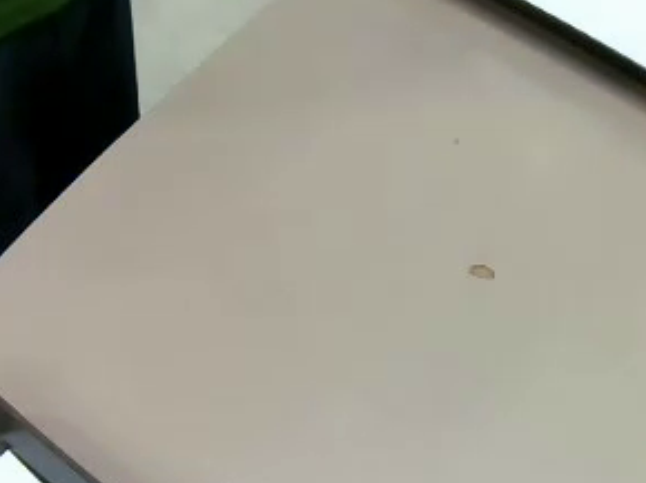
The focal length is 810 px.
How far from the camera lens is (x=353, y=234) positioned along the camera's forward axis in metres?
0.489

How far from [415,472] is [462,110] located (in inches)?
9.95

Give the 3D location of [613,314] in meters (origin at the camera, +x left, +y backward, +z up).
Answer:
(-0.178, -0.471, -0.045)

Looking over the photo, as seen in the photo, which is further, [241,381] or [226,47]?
[226,47]

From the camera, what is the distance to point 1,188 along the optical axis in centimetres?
72.8

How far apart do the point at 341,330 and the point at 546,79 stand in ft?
0.823

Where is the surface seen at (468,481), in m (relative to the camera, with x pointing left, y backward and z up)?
(-0.077, -0.417, -0.130)

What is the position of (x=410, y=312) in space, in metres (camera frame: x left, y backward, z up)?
(-0.051, -0.465, -0.041)

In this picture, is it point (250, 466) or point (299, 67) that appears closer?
point (250, 466)

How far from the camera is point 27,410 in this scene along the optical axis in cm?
42.2

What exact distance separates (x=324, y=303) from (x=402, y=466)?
0.104 meters

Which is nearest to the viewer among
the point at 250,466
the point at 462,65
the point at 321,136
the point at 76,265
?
the point at 250,466

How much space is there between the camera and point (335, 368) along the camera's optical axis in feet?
1.464

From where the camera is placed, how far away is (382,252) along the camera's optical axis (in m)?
0.484

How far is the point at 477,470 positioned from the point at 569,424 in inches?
2.43

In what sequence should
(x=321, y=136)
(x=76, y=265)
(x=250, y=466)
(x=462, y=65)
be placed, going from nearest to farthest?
(x=250, y=466) → (x=76, y=265) → (x=321, y=136) → (x=462, y=65)

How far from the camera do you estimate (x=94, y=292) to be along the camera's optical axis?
46.0cm

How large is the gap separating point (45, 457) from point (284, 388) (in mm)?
135

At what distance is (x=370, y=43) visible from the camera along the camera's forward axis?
56.7cm

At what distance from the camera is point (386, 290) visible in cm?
47.2

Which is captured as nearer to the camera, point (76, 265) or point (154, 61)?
point (76, 265)

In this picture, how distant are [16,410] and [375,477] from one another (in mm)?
193

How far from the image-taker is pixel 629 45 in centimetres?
58.1
